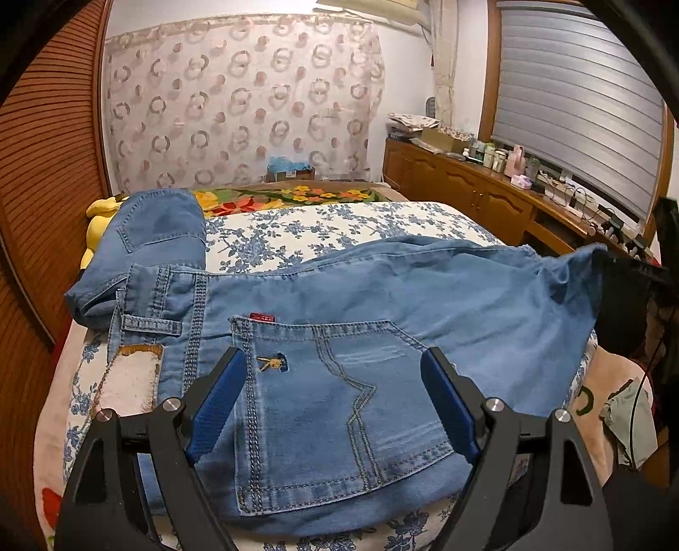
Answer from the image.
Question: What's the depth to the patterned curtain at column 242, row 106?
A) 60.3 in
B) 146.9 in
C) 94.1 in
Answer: A)

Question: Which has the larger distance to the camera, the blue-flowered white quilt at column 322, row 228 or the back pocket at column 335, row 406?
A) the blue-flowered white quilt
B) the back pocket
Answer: A)

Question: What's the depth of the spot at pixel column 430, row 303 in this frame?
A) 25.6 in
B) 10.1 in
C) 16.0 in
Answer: B)

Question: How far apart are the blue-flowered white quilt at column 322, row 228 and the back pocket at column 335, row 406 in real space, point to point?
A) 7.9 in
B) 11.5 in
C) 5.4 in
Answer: B)

